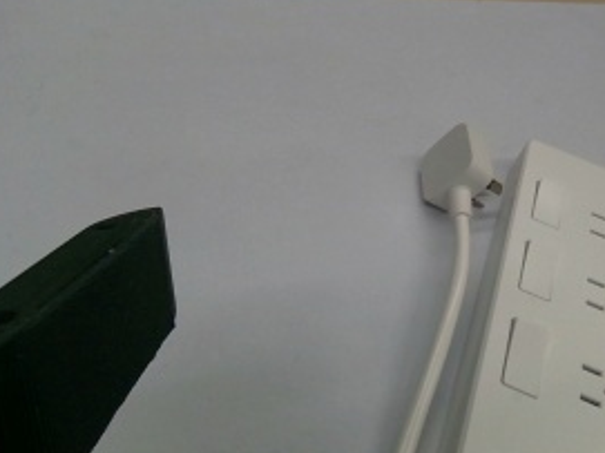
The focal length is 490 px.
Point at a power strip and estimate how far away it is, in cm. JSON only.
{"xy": [577, 407], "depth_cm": 17.3}
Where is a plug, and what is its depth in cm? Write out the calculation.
Position in the image: (458, 172)
Edge pixels: (423, 188), (487, 156)
Span in pixels = sqrt((487 - 423)^2 + (188 - 156)^2) = 72 px
Physical span ≈ 3.6 cm
Distance = focal length * physical span / span in pixels = 490 * 3.6 / 72 = 24.5 cm
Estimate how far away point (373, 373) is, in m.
0.192
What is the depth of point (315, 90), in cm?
30.1
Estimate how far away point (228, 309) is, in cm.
19.7
